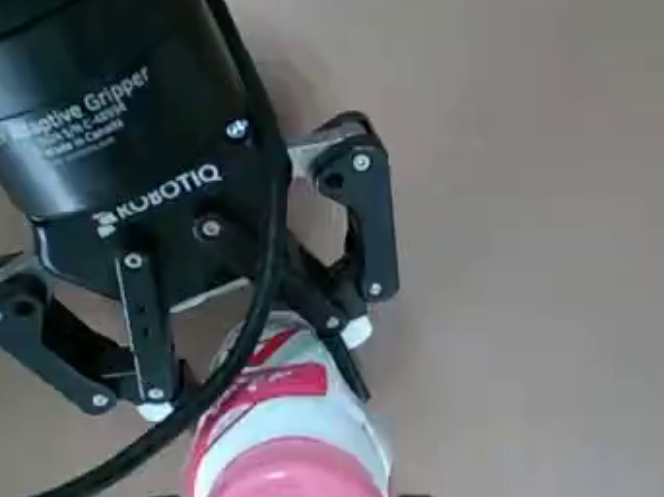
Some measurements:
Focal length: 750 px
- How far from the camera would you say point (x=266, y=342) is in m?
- 0.217 metres.
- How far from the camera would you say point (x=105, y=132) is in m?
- 0.166 metres.
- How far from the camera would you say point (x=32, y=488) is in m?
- 0.337 metres.
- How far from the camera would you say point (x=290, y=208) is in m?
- 0.338 metres.
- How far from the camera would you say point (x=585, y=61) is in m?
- 0.345 metres.
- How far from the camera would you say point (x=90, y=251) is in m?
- 0.187 metres.
